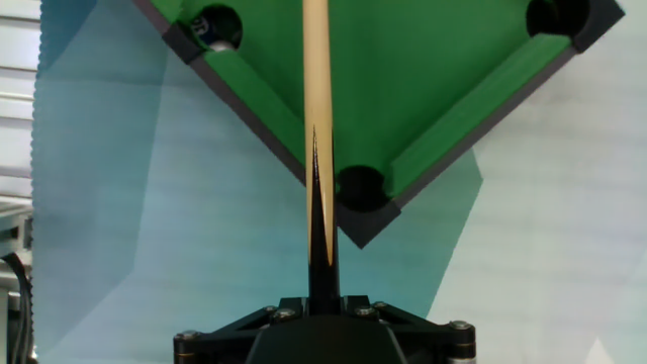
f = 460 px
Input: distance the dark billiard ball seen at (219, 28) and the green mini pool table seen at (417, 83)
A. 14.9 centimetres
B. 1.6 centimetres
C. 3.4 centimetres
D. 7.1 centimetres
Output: A. 14.9 centimetres
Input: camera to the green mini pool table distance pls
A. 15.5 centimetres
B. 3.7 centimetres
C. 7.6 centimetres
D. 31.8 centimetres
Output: D. 31.8 centimetres
